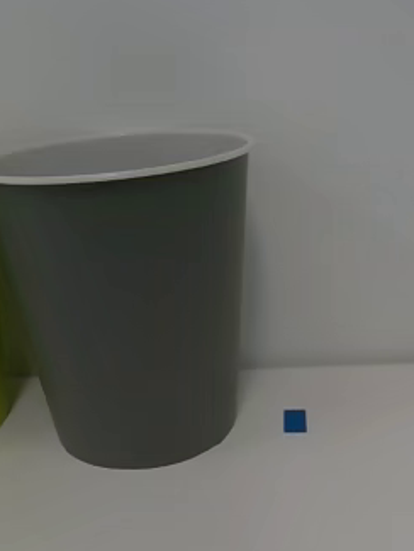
| distance camera to the gray bin located at [128, 312] | 17.9 inches |
| depth to the spot at pixel [352, 465] | 19.5 inches |
